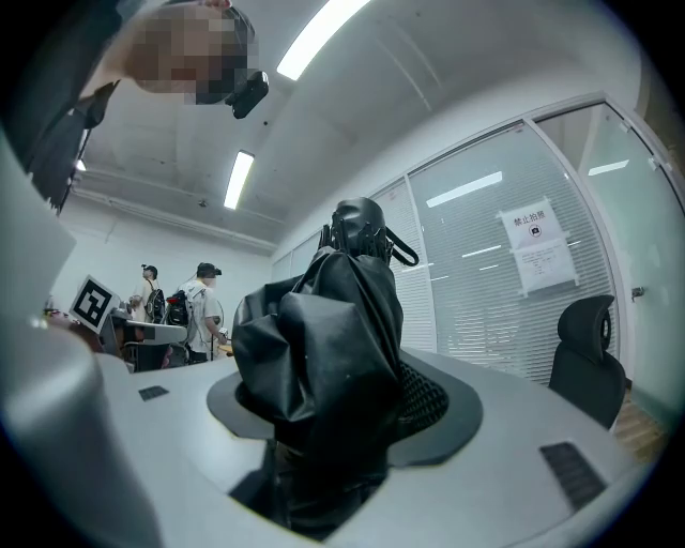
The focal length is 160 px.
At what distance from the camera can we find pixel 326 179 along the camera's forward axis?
2391mm

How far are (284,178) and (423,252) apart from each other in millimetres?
2837

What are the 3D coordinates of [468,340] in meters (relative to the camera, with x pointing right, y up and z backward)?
(0.700, -0.396, -0.742)

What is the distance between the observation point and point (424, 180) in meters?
1.133

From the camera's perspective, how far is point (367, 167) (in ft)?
5.538

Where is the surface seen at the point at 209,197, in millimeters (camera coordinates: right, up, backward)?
(-3042, 1658, -2858)

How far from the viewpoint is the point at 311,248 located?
2.324 meters

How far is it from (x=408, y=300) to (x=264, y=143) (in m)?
2.915

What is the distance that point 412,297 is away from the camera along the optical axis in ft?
3.493

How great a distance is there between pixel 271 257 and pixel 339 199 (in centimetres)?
260.2

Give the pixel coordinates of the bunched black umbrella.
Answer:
(321, 353)

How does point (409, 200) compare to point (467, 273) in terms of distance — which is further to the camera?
point (409, 200)

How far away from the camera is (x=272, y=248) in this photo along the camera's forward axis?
11.857ft

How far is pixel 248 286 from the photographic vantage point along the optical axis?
3.343 m

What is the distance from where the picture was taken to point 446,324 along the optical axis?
2.809 feet

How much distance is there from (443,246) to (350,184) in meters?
1.414

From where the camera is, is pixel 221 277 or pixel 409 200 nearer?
pixel 409 200

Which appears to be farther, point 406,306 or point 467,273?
point 406,306
